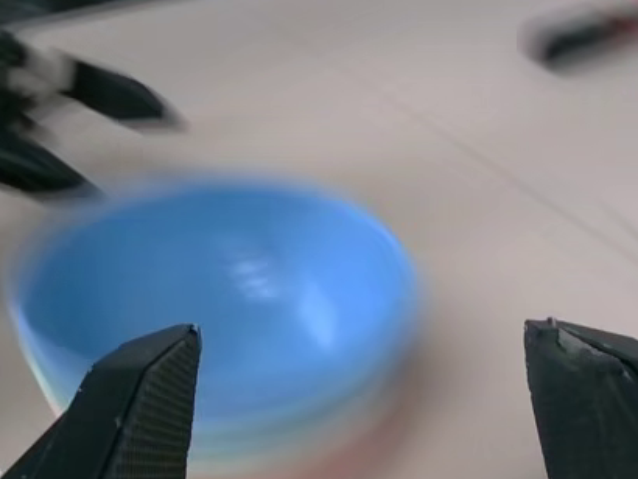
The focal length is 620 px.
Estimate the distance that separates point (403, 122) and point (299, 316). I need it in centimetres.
21.8 cm
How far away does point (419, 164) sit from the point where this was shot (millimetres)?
392 mm
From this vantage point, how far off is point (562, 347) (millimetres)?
89 mm
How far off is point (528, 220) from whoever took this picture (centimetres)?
34.4 cm
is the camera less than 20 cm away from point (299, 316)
no
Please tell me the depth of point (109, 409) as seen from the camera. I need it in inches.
2.7 in
